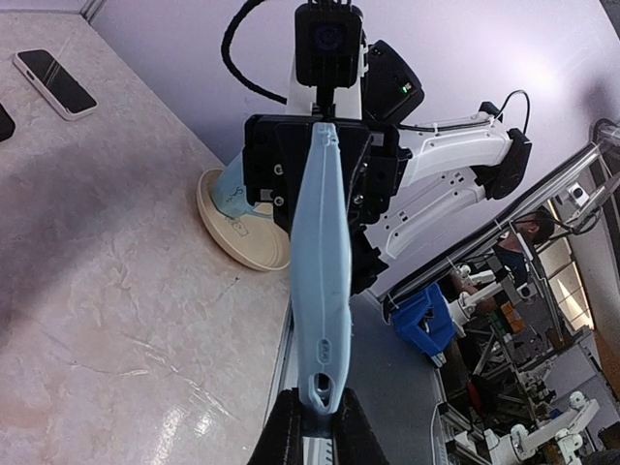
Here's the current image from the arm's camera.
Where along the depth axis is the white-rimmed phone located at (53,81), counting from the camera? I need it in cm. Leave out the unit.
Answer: 34.6
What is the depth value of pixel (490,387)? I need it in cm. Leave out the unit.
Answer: 280.0
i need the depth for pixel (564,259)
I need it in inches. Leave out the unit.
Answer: 163.7
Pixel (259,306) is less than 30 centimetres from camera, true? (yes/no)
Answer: no
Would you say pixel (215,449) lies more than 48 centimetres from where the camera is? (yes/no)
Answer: no
